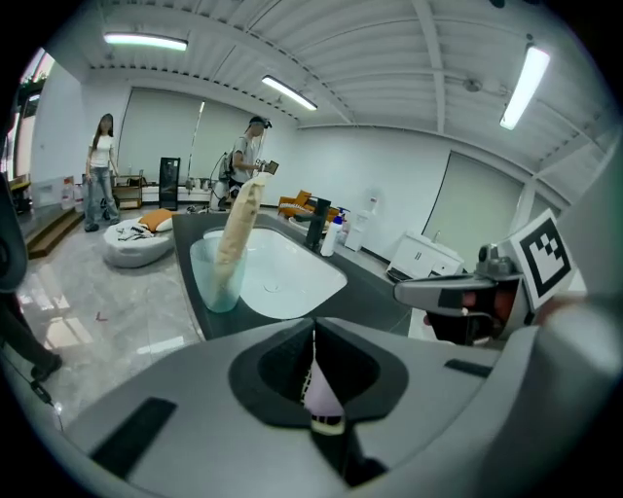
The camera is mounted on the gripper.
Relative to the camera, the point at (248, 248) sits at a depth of 53.7 centimetres.
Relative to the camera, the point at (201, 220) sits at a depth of 48.2 centimetres.
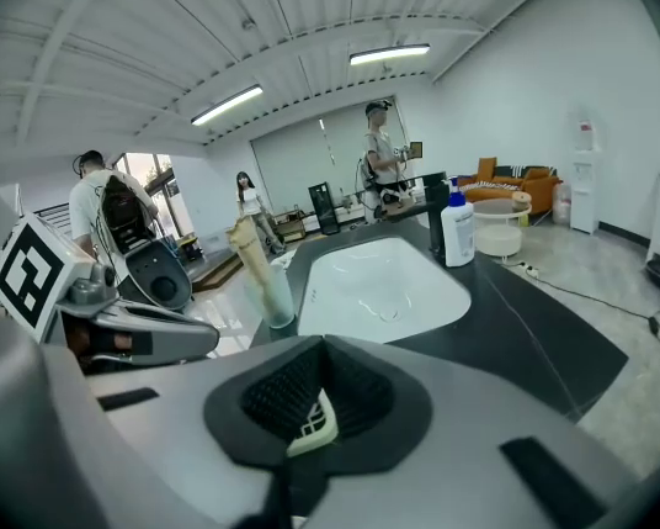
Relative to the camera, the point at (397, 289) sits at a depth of 50.9 centimetres.
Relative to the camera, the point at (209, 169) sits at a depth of 349.0 centimetres.
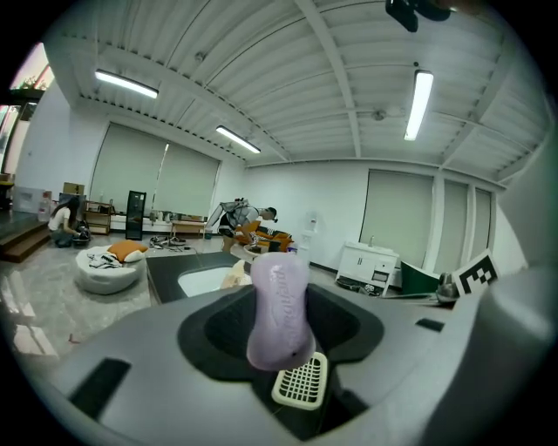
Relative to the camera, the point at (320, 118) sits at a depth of 185.5 centimetres.
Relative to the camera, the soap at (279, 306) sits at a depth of 8.5 centimetres.
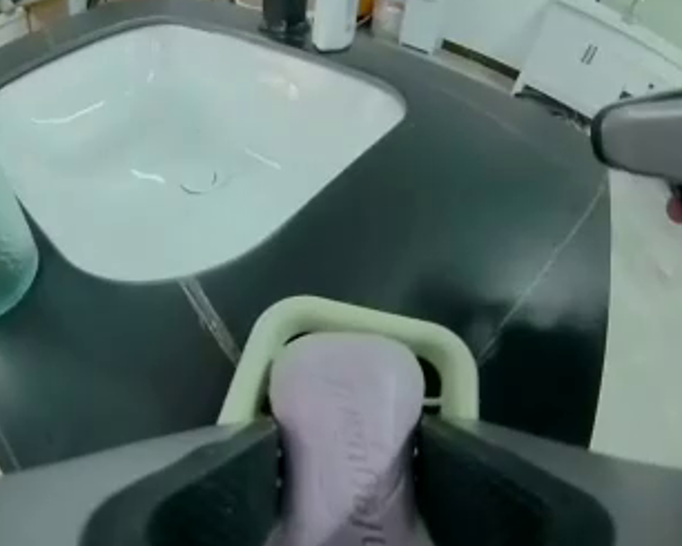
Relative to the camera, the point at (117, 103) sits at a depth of 36.2 centimetres.
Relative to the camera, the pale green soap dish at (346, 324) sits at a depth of 11.1 centimetres.
